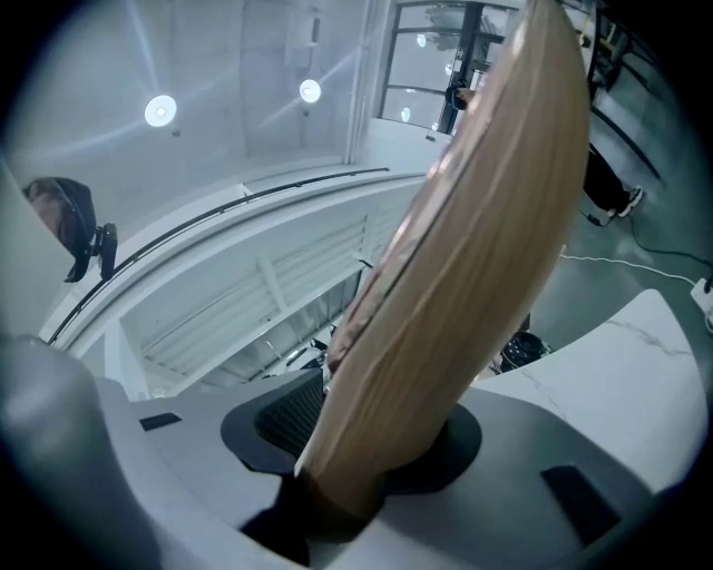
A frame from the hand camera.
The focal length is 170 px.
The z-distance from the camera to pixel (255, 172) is 2.6 m.
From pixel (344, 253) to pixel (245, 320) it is 1.8 m.
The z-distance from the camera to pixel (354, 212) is 2.0 m.
